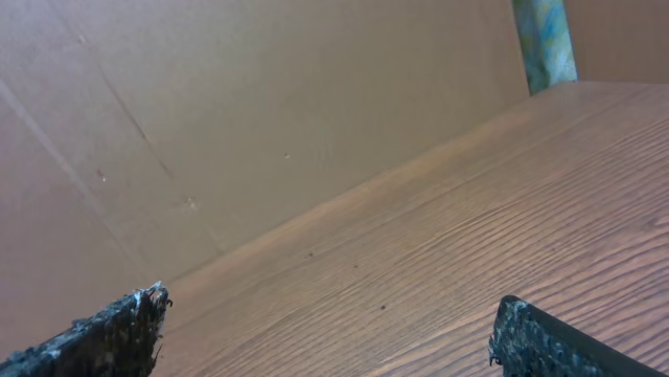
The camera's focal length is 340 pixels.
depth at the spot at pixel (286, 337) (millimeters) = 375
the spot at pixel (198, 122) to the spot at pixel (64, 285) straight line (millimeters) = 393
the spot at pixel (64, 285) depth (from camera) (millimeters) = 612
